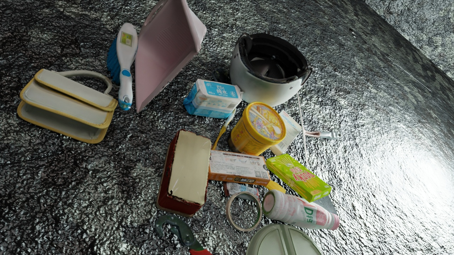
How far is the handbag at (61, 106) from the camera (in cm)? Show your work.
Edges: (20, 91), (110, 123)
Actual size ~ 19.5 cm
Size in pixels = sqrt((110 - 20)**2 + (123 - 91)**2) = 96 px
Focal length ~ 330 px
Distance = focal length * actual size / size in pixels = 330 * 19.5 / 96 = 67.0 cm
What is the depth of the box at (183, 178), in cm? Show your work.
Edges: (195, 134), (178, 214)
Actual size ~ 17.2 cm
Size in pixels = sqrt((195 - 178)**2 + (214 - 134)**2) = 82 px
Distance = focal length * actual size / size in pixels = 330 * 17.2 / 82 = 69.2 cm
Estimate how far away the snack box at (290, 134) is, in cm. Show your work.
Edges: (293, 118), (269, 149)
Actual size ~ 11.2 cm
Size in pixels = sqrt((293 - 269)**2 + (149 - 118)**2) = 39 px
Distance = focal length * actual size / size in pixels = 330 * 11.2 / 39 = 94.8 cm
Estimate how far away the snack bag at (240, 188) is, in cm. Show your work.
Edges: (223, 188), (259, 194)
Actual size ~ 8.3 cm
Size in pixels = sqrt((259 - 223)**2 + (194 - 188)**2) = 36 px
Distance = focal length * actual size / size in pixels = 330 * 8.3 / 36 = 76.1 cm
